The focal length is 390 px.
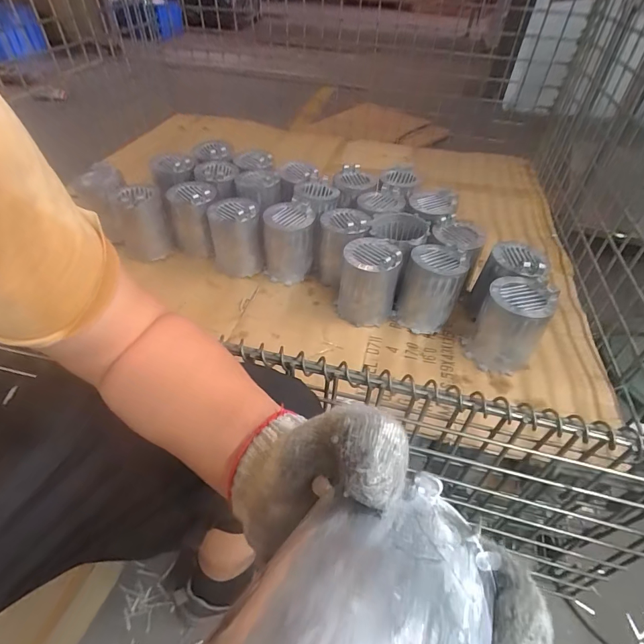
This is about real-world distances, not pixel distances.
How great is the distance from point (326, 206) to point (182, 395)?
0.50m

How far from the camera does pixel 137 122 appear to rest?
39.47 inches

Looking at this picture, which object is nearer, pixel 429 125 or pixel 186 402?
pixel 186 402

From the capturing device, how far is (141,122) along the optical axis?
1017 millimetres

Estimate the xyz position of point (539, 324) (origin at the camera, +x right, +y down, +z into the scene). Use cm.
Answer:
(27.3, 0.3, 48.3)

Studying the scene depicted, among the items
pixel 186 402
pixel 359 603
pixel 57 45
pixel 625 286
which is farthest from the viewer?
pixel 57 45

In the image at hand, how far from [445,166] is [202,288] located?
0.91 metres

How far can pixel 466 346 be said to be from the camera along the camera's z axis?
590 mm

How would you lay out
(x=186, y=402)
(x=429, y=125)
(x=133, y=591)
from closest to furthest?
(x=186, y=402) → (x=133, y=591) → (x=429, y=125)

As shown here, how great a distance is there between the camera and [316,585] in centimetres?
12.1

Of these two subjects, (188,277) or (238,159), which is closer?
(188,277)

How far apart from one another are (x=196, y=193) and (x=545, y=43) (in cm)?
75.8

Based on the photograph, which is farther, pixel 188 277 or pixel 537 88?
pixel 537 88

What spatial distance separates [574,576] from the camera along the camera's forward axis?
0.57 m

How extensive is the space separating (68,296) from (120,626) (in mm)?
690

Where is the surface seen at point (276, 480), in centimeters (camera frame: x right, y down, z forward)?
(-2.4, 8.5, 20.5)

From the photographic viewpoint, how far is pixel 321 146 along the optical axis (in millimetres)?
1217

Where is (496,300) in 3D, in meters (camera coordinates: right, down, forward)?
(0.231, -0.028, 0.509)

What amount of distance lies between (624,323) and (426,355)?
292 millimetres

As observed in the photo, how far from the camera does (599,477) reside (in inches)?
16.71

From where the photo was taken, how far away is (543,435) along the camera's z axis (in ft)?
1.40

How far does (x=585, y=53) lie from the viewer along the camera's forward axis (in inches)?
28.72

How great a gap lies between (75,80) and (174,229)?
19.26 inches
